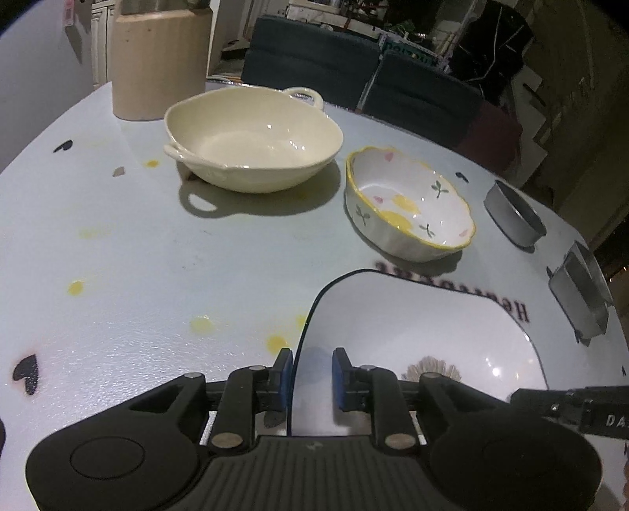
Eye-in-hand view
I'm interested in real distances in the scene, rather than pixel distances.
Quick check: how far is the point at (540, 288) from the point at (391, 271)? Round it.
It's about 0.27 meters.
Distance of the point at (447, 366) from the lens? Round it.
Approximately 0.19 meters.
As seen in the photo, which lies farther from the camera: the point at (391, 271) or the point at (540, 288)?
That's the point at (540, 288).
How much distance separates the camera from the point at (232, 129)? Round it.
I'd estimate 0.30 meters.
